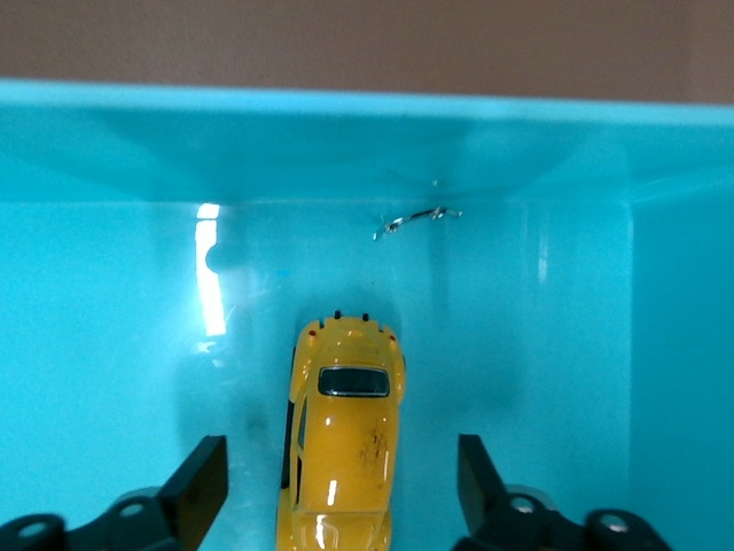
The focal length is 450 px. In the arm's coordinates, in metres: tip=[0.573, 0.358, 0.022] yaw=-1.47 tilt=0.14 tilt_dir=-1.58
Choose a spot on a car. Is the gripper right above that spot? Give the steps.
Car: pixel (342, 426)
Spot straight below the gripper: (342, 448)
Gap right in the image: about -0.001 m
Gap up in the image: about 0.014 m
Image right, in the arm's axes = (cos(yaw), sin(yaw)) = (cos(-1.47), sin(-1.47)) = (0.101, -0.995)
Image up, in the arm's axes = (-sin(yaw), cos(yaw)) = (0.995, 0.101)
Move = gap right * image right + gap up * image up = -0.001 * (0.101, -0.995) + 0.014 * (0.995, 0.101) = (0.014, 0.002) m
Target = tip + move = (0.573, 0.358) + (0.014, 0.002) = (0.587, 0.360) m
Length of the move = sqrt(0.014^2 + 0.002^2) = 0.014 m
Lined up (within 0.02 m)? 0.014 < 0.02, so yes
